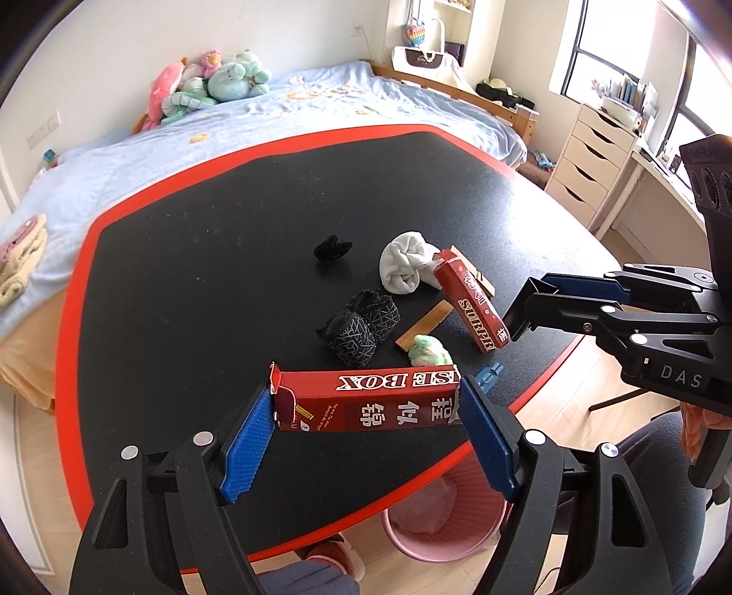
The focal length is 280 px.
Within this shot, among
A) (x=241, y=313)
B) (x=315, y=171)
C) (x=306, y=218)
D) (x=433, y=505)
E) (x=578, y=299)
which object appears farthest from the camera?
(x=433, y=505)

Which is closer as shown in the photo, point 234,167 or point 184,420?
point 184,420

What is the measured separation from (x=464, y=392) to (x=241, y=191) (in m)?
0.349

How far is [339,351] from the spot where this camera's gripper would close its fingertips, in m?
0.053

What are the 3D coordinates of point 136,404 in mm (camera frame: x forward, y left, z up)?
(156, 185, -75)

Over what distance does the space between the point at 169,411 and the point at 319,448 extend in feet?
0.381

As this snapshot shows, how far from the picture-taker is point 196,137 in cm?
61.8

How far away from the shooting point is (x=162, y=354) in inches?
7.26

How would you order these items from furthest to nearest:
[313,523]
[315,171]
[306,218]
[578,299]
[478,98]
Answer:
1. [478,98]
2. [315,171]
3. [306,218]
4. [313,523]
5. [578,299]

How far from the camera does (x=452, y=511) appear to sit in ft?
1.545

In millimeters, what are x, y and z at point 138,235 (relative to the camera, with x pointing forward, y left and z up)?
(265, 300, 97)

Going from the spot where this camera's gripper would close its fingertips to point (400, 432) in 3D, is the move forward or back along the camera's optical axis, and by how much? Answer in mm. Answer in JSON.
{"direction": "forward", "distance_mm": 41}

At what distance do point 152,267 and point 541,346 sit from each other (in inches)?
15.58

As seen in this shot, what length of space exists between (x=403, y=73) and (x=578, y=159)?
1011 millimetres

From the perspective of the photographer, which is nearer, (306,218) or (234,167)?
(306,218)

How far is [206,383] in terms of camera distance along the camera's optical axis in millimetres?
177

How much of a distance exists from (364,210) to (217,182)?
8.89 inches

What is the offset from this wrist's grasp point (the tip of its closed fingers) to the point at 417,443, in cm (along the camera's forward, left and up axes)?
(3.7, -3.1, -5.2)

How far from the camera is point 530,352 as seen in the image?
8.34 inches

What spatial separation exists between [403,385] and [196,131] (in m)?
1.007

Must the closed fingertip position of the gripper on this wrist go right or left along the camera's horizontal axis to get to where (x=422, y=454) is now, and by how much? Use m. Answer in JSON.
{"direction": "right", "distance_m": 0.034}

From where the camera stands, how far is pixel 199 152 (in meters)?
0.544

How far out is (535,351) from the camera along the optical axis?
213 mm

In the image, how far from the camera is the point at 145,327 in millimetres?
195

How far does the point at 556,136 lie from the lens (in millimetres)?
1449

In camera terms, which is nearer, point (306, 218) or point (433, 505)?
point (306, 218)

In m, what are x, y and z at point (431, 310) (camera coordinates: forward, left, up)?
(0.227, -0.050, 0.000)
